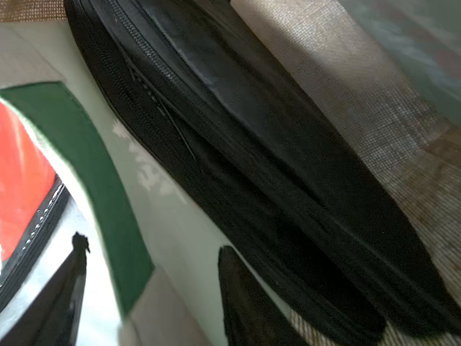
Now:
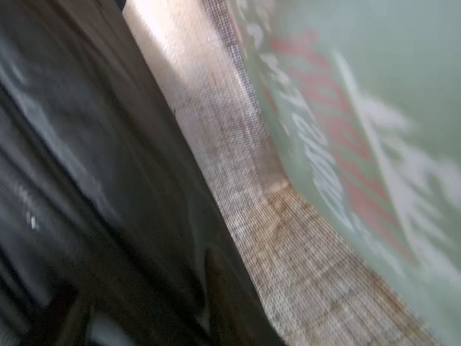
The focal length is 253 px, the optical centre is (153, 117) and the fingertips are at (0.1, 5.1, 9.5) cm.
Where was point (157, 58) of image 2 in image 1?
[267, 29]
